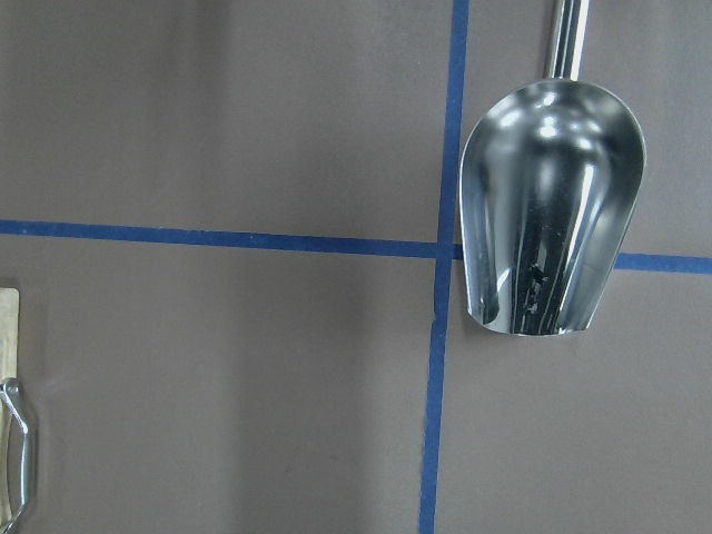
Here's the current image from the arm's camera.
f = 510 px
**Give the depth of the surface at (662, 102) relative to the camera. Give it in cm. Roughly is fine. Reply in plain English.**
The range from the camera to the surface at (662, 102) is 31 centimeters.

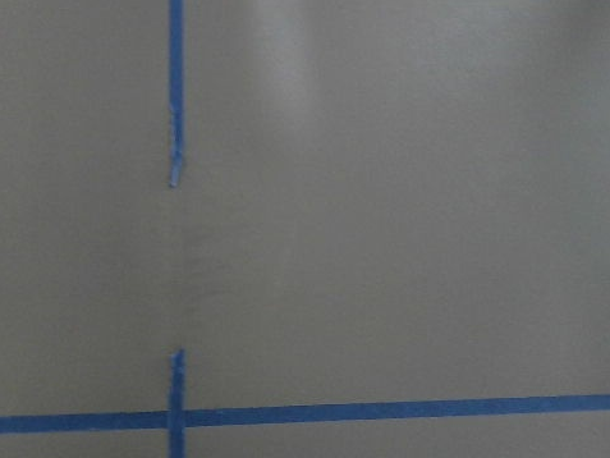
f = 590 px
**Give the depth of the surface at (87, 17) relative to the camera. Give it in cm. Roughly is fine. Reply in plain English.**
The range from the camera to the surface at (87, 17) is 42 centimeters.

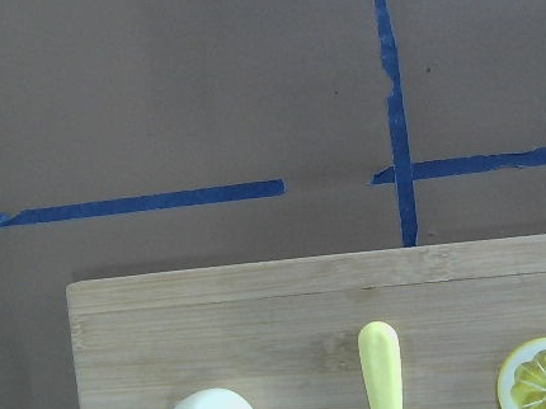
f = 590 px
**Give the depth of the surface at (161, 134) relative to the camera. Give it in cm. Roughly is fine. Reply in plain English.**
The range from the camera to the surface at (161, 134) is 38 centimeters.

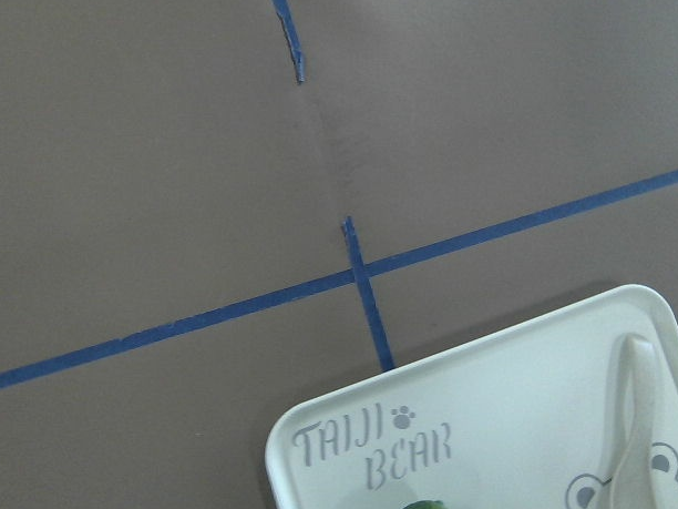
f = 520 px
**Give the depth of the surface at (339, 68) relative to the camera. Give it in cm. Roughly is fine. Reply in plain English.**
The range from the camera to the surface at (339, 68) is 38 centimeters.

